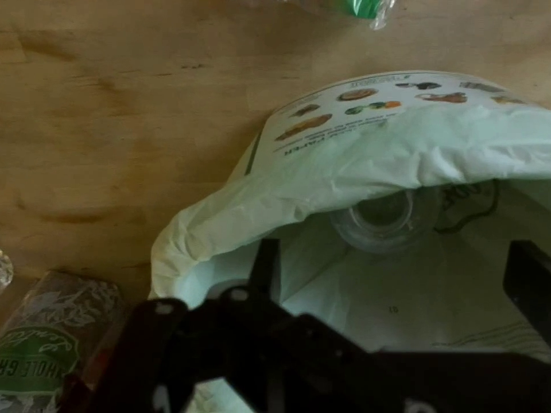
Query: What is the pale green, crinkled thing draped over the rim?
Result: It is a bin liner bag.
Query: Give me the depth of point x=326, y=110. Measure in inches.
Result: 10.0 in
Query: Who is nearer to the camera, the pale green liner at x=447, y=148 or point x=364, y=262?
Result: the pale green liner at x=447, y=148
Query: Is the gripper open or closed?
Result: The gripper is open.
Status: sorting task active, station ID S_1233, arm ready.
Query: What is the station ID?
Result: The station ID is S_1233.
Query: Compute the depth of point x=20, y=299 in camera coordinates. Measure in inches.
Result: 19.5 in
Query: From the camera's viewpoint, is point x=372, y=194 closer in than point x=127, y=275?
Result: yes
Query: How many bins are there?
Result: Just one.
